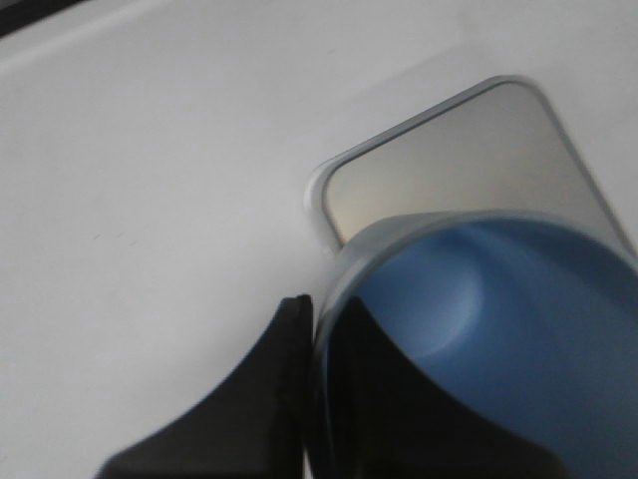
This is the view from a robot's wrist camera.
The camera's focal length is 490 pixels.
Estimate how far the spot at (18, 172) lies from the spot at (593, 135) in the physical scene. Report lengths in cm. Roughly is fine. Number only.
35
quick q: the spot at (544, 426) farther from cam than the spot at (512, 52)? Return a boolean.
false
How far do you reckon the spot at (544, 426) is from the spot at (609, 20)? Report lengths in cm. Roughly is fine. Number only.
29
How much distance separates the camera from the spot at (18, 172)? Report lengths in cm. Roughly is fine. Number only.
29
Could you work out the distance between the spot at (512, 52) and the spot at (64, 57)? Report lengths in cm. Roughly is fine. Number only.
28
